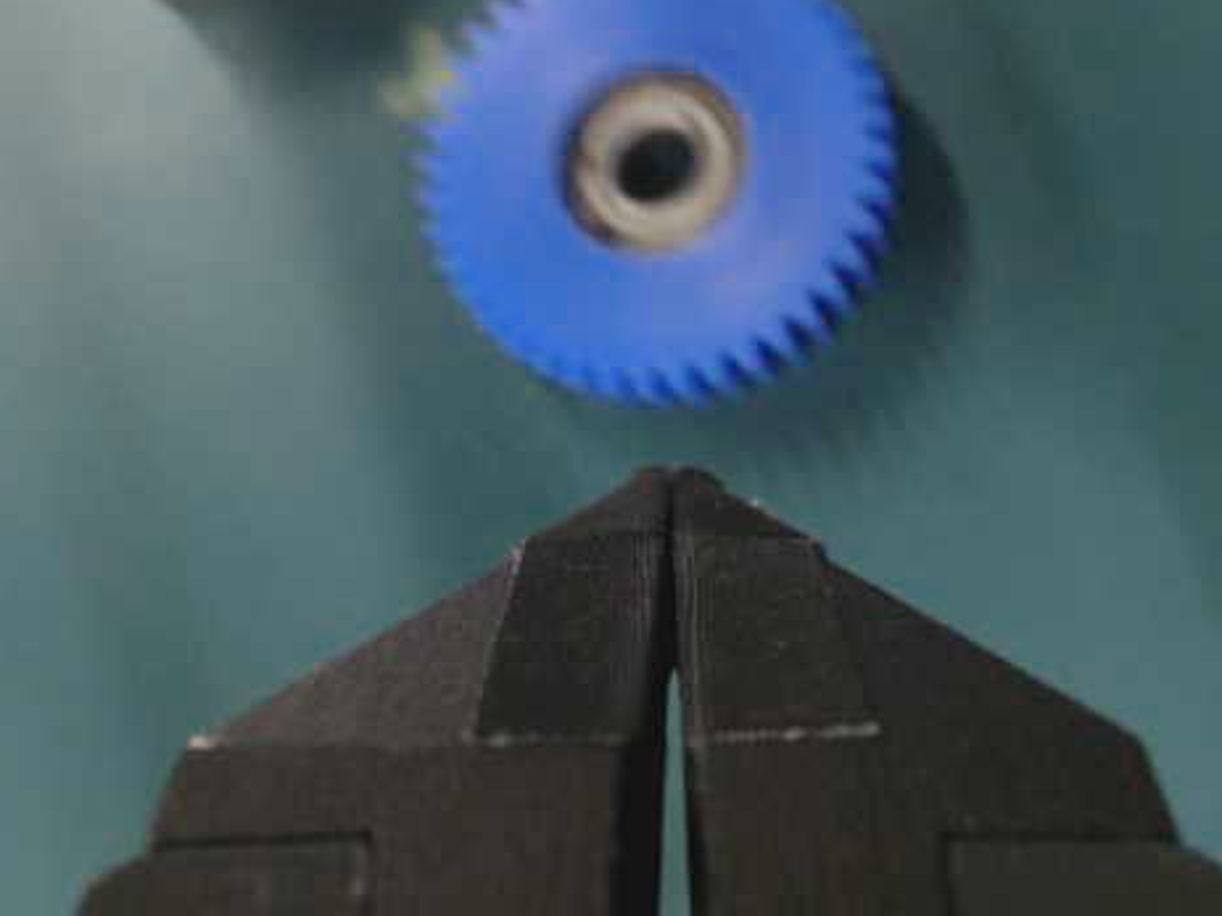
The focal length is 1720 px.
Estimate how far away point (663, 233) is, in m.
0.30
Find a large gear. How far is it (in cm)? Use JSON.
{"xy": [661, 146], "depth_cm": 30.3}
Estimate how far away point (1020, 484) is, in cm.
29.4
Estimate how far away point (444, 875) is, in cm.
8.0
